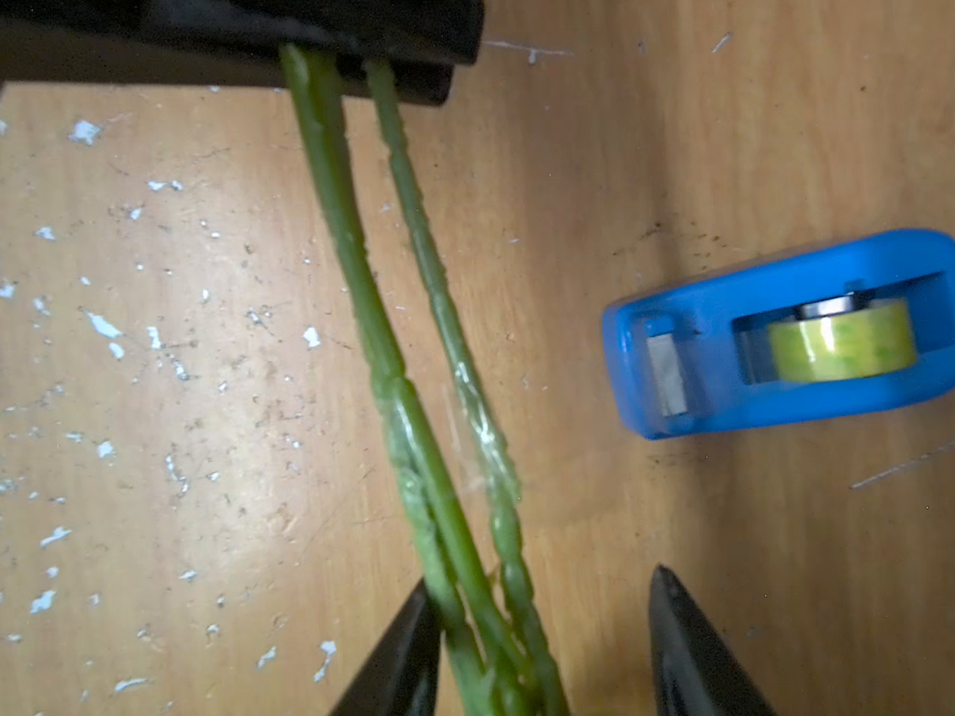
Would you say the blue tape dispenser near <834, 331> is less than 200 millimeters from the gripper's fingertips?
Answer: yes
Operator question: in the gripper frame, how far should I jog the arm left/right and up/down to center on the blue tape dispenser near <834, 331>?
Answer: right: 92 millimeters, up: 24 millimeters
